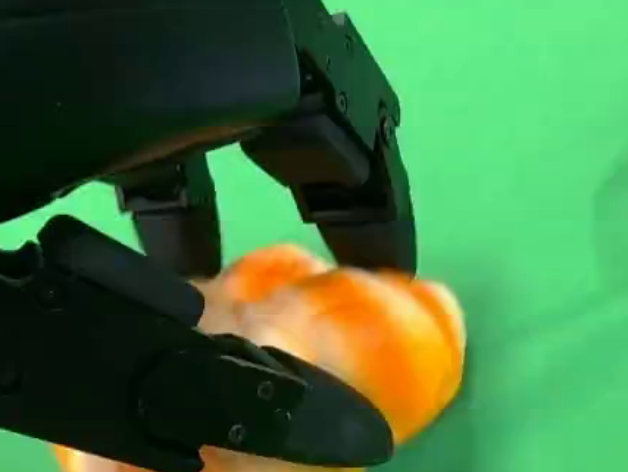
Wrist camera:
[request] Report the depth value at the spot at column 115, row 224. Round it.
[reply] ~11 inches
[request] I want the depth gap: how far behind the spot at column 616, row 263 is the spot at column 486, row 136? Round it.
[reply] ~3 inches
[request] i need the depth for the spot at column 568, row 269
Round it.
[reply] ~7 inches
